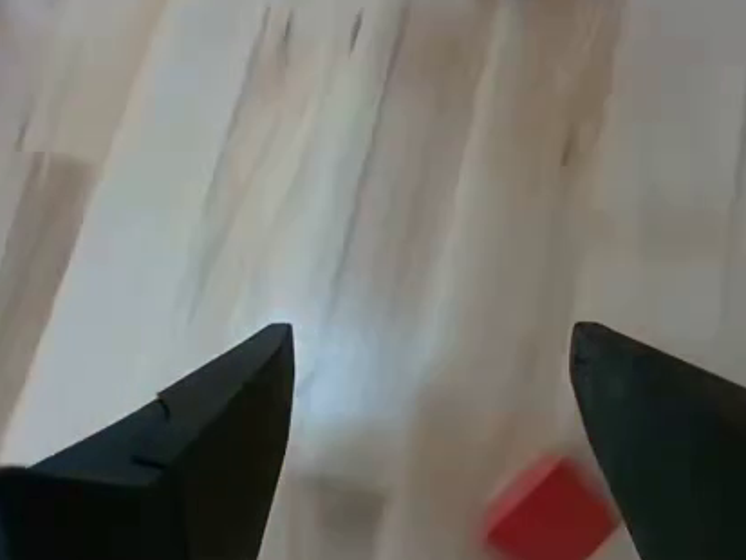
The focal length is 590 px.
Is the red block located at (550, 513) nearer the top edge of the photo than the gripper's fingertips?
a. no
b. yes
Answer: a.
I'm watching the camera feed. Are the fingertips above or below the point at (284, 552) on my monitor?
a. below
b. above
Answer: b.
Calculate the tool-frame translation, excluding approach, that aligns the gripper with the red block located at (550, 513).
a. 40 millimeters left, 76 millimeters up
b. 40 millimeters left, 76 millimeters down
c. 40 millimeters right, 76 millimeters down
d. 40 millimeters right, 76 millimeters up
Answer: c.
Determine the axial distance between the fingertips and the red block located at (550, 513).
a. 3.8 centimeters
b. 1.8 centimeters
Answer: a.
